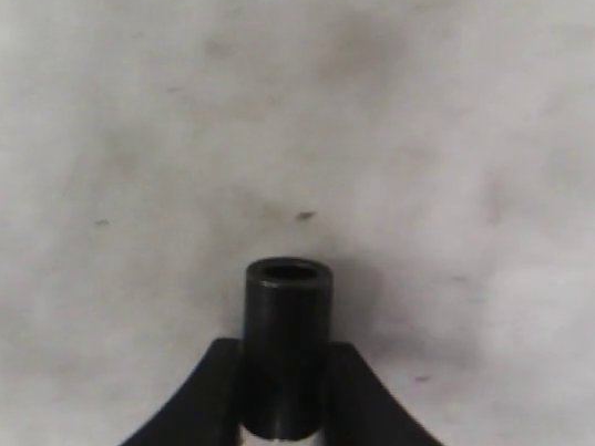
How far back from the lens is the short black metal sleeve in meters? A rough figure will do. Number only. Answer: 0.10
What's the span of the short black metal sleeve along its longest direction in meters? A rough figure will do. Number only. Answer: 0.04
